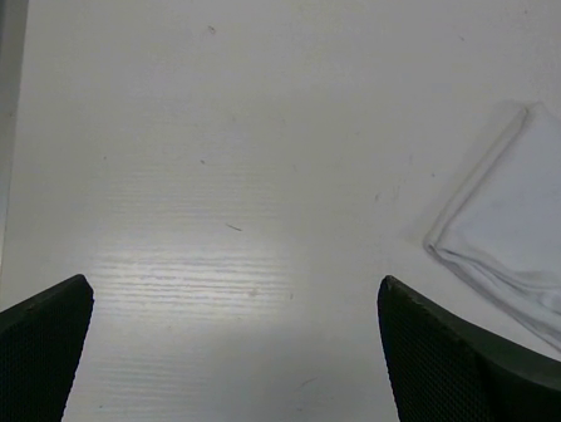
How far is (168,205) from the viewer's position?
14.85 inches

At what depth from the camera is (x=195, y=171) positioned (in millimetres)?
385

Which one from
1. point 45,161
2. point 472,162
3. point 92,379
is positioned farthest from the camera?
point 472,162

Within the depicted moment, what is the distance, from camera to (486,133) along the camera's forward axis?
16.32 inches

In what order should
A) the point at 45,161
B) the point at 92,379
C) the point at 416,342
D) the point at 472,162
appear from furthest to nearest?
the point at 472,162, the point at 45,161, the point at 92,379, the point at 416,342

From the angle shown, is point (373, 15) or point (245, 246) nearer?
point (245, 246)

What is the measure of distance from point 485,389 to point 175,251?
0.31 metres

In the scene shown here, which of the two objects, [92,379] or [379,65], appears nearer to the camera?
[92,379]

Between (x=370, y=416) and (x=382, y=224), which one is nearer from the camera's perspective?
(x=370, y=416)

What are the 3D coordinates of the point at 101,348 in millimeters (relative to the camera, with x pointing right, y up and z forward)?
(-131, -100, 348)

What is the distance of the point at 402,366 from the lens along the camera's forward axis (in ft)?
0.40

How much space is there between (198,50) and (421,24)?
19.1 cm

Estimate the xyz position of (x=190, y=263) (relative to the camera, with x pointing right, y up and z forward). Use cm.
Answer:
(-6.9, -3.9, 36.9)

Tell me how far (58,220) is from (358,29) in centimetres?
29.1

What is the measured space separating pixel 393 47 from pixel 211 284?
0.25 metres

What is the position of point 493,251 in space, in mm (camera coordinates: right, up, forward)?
(165, -32, 391)

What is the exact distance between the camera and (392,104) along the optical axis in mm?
414

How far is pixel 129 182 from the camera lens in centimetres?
37.8

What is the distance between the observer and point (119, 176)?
0.38 m

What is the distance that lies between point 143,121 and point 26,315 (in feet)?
1.01

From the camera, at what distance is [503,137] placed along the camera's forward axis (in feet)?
1.36

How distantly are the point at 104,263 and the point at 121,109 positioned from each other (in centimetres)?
12.4

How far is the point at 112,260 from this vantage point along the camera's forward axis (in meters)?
0.36
